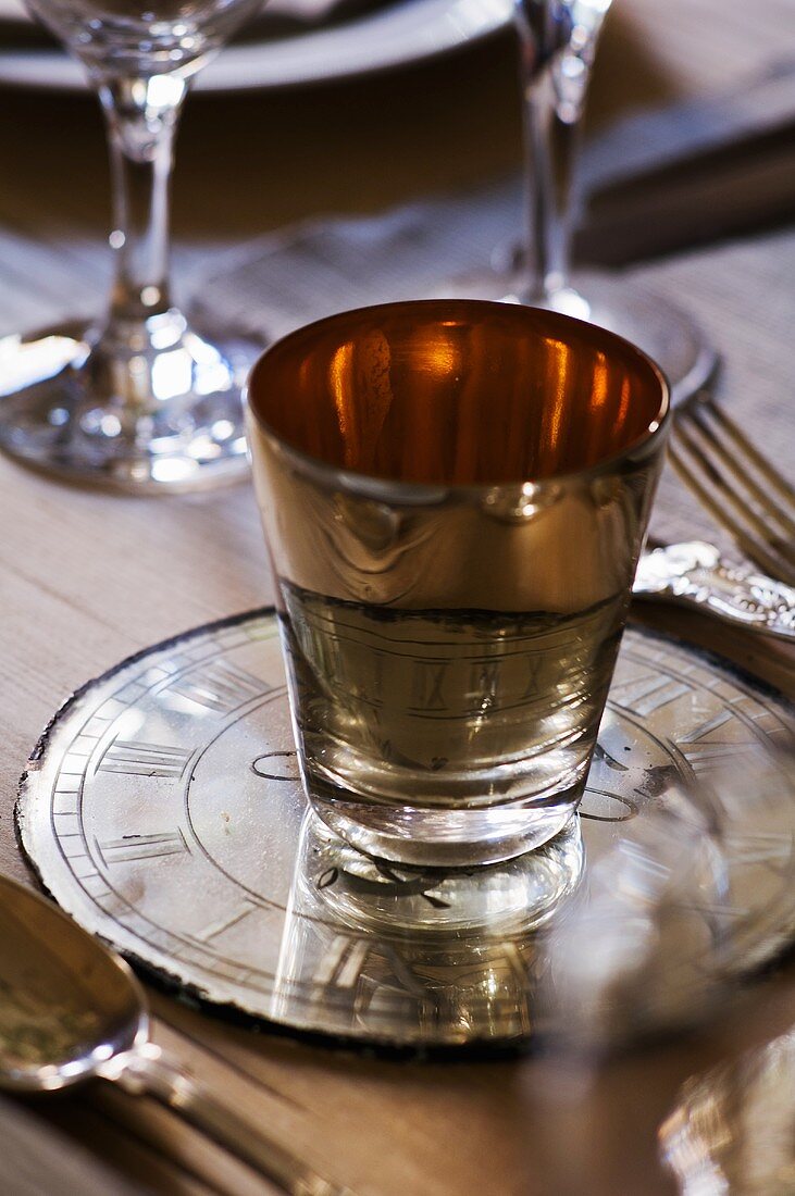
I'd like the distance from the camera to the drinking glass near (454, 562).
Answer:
35.5cm
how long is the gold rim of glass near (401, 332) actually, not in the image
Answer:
7.3cm
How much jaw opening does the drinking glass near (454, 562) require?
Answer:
5.9cm
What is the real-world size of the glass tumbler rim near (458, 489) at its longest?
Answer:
6.6cm
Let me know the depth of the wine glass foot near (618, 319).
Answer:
62.4cm
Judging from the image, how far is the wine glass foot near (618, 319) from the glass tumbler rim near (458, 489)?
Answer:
28.9cm
